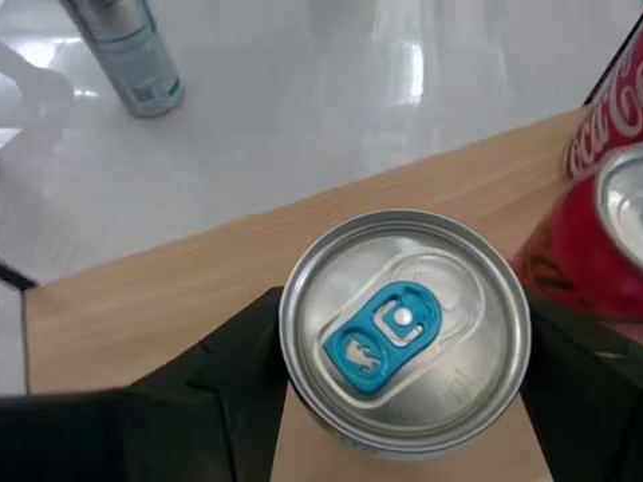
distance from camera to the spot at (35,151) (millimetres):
373
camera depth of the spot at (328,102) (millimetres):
385
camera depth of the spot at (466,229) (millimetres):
96
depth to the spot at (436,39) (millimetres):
420
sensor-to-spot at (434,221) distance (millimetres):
97
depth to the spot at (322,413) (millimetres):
83
